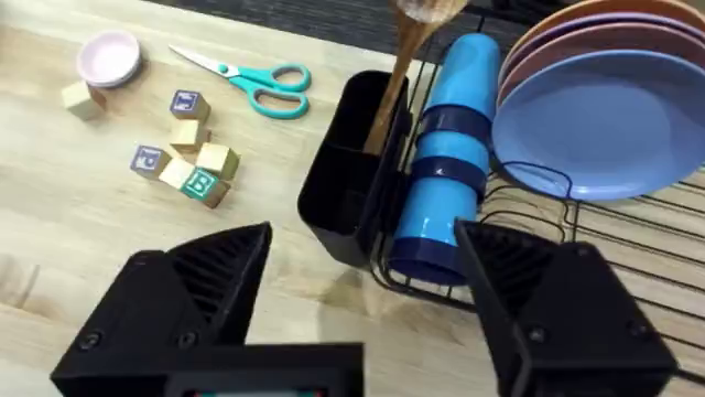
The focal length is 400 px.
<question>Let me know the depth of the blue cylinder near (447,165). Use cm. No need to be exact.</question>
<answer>36 cm</answer>
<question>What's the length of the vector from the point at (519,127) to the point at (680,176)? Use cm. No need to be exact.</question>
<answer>15 cm</answer>
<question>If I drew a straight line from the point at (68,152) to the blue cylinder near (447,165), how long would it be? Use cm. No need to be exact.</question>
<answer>44 cm</answer>
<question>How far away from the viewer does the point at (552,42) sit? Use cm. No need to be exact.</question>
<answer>32 cm</answer>
